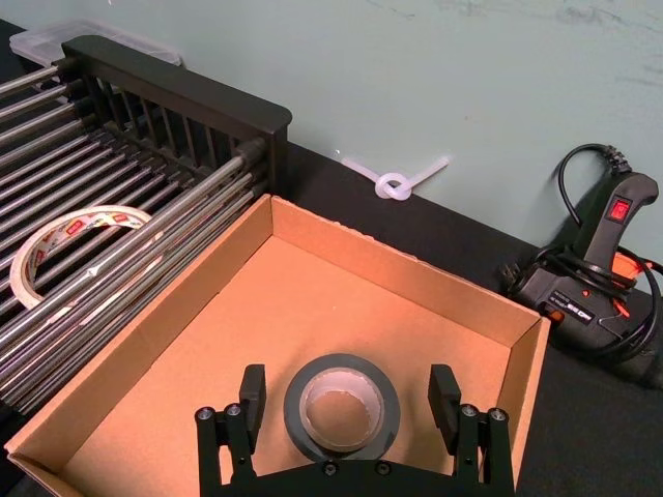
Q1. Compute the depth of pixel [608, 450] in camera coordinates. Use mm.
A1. Close to 226 mm.

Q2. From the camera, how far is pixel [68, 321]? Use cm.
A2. 19.1 cm or so.

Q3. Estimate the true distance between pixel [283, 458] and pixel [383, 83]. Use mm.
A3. 263 mm or so.

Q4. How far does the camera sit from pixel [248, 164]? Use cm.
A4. The depth is 25.9 cm.

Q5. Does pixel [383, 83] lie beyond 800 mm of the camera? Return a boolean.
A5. False

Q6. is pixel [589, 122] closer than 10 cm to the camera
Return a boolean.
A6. False

